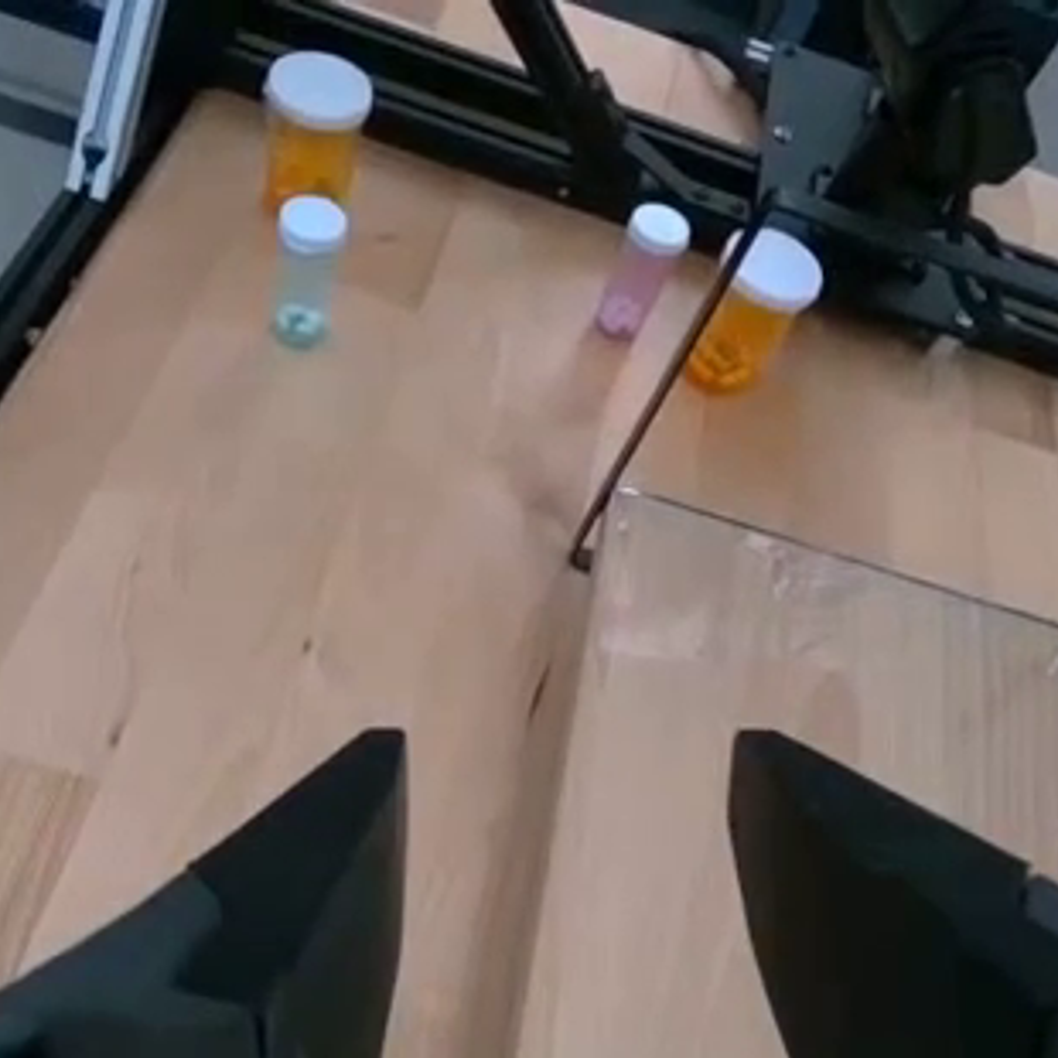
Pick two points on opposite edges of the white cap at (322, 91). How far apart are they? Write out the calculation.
Actual span ≈ 4.4 cm
Edges: (269, 82), (370, 99)
Apparent span = √((370 − 269)² + (99 − 82)²) = 102 px
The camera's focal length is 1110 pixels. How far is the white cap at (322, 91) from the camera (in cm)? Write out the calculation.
Distance from the camera = focal length × actual span ÷ apparent span = 1110 × 4.4 ÷ 102 = 47.9 cm
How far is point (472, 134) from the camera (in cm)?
57.1
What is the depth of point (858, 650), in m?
0.410
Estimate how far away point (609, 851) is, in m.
0.344
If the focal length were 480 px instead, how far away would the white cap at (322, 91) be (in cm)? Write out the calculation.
Distance from the camera = focal length × actual span ÷ apparent span = 480 × 4.4 ÷ 102 = 20.7 cm
